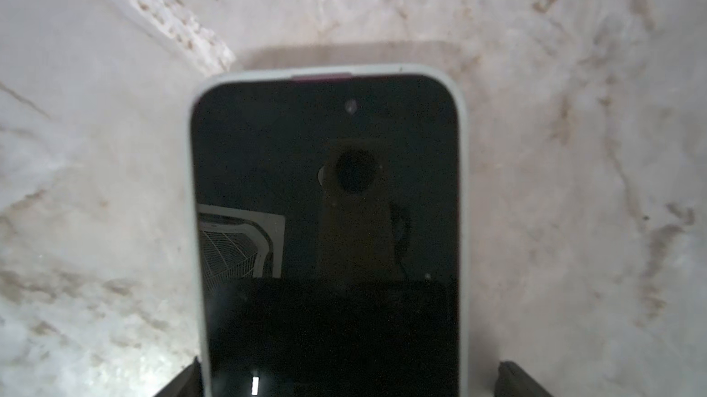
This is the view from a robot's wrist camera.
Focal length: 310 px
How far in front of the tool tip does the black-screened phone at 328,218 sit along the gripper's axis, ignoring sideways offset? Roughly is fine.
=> ~1 centimeter
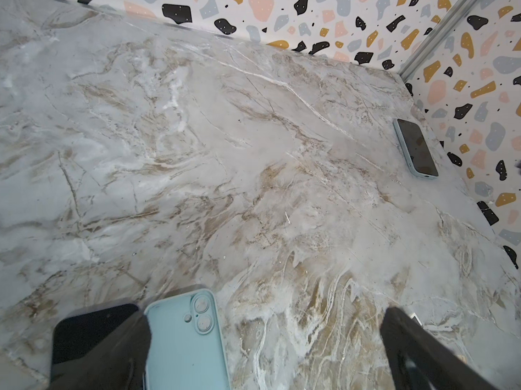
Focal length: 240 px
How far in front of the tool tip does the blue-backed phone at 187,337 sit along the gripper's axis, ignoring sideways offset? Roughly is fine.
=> ~10 centimeters
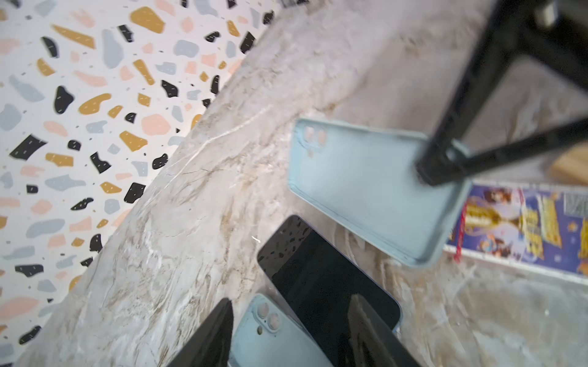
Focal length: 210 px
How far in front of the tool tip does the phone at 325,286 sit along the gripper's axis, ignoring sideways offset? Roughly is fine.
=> ~8 centimeters
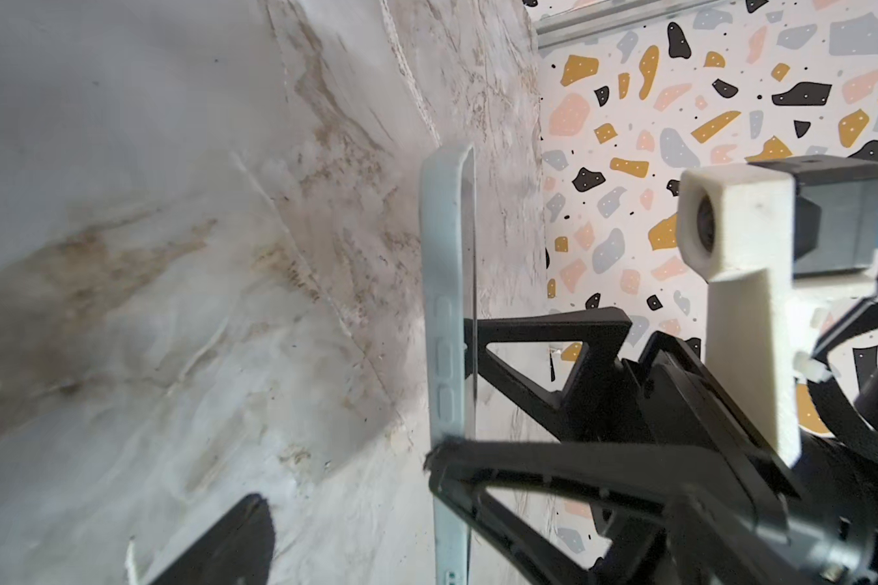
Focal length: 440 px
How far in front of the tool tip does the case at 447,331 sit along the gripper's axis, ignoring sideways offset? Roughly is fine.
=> ~4 centimeters
